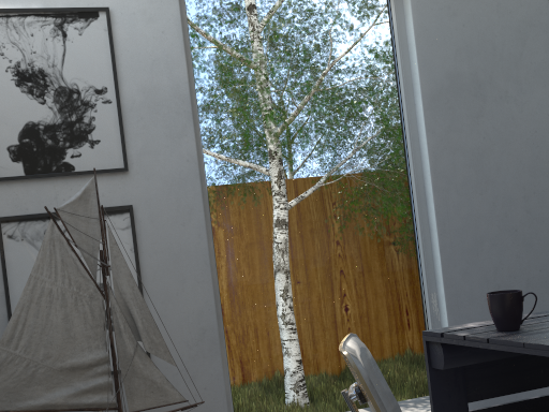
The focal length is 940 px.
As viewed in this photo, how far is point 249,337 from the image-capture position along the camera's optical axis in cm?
356

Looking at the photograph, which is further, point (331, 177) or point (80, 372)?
point (331, 177)

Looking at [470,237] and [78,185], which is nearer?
[78,185]

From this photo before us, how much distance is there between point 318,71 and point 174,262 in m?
0.99

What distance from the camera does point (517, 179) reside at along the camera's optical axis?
3979 millimetres

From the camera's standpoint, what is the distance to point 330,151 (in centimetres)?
375

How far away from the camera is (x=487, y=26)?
13.0 ft

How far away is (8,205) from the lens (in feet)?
10.3

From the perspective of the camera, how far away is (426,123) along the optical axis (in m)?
3.82

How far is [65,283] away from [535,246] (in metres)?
2.12

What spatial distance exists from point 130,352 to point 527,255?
1.91m

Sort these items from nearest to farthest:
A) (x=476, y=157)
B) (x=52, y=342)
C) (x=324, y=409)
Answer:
(x=52, y=342), (x=324, y=409), (x=476, y=157)

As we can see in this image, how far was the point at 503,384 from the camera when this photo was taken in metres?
2.99

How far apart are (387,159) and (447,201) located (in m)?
0.30

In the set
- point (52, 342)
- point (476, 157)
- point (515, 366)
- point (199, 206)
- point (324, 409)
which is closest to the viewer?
point (52, 342)

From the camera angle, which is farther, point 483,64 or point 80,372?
point 483,64

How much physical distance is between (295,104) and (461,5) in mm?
847

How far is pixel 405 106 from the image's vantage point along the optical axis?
3.86 metres

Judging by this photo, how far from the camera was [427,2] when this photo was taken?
12.7ft

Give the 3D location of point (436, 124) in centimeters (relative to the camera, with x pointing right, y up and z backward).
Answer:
(66, 33, -384)

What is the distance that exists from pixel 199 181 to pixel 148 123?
28 centimetres

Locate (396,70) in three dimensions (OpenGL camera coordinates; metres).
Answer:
(0.50, 0.56, -3.89)

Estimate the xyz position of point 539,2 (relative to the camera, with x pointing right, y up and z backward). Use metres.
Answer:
(1.14, 0.87, -4.09)
